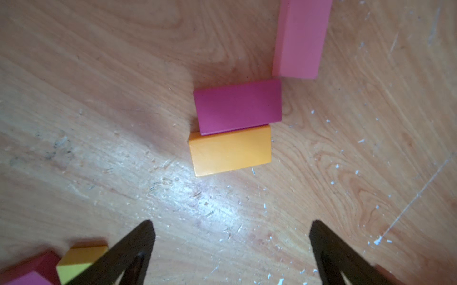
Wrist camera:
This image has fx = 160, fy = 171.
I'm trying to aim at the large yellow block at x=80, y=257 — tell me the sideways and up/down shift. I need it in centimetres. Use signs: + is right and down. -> (-12.1, 5.0)
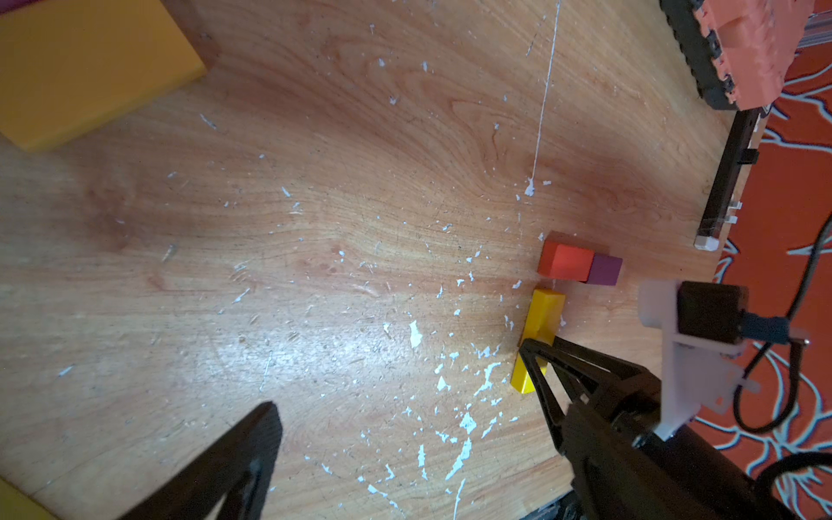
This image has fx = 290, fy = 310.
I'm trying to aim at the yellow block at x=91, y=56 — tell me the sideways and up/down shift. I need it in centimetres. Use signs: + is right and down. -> (-10.6, -9.8)
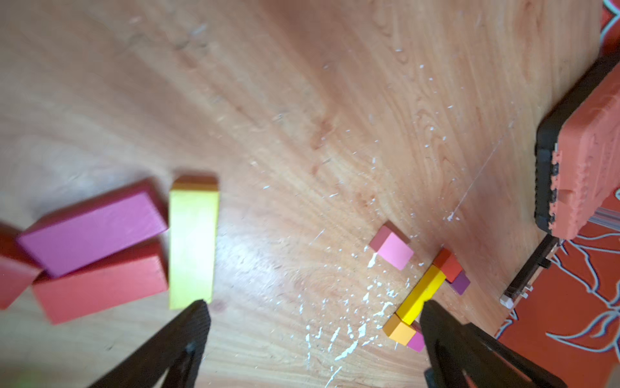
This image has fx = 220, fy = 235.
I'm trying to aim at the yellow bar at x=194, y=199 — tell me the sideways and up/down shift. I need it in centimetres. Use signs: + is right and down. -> (-7.9, -1.6)
